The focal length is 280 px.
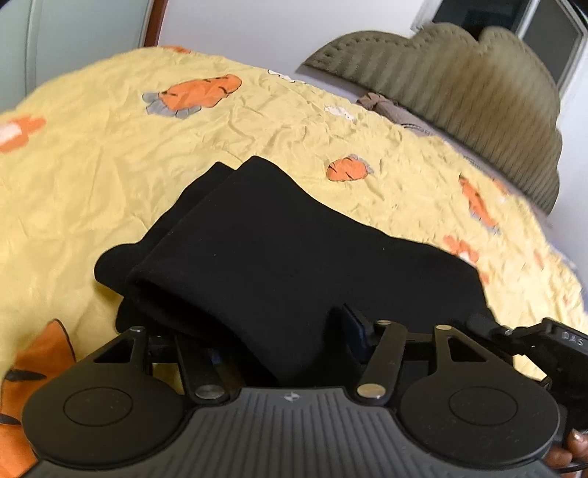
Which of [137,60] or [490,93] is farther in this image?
[490,93]

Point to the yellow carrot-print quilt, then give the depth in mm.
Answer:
(92, 183), 176 mm

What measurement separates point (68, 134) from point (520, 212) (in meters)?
1.12

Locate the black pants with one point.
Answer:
[279, 242]

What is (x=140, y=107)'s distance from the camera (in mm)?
273

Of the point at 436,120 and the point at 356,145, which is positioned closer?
the point at 356,145

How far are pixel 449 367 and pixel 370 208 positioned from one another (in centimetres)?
25.2

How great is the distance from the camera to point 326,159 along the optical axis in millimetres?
339

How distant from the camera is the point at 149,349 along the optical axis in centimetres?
8.2

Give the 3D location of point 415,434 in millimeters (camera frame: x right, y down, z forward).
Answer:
(26, 40, 43)

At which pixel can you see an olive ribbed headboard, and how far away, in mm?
[459,81], 986 mm

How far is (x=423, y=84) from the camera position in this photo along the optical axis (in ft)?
3.40

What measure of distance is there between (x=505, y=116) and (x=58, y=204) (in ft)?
5.83

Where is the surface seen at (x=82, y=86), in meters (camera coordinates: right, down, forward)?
(-0.303, -0.229, 0.263)

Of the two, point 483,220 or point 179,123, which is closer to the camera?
point 179,123

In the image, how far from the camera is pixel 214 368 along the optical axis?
0.246 feet

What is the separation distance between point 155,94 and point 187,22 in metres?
1.05

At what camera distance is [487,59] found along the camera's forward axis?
33.78 inches

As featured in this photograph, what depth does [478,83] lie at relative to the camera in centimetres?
96.6

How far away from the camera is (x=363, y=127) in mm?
491
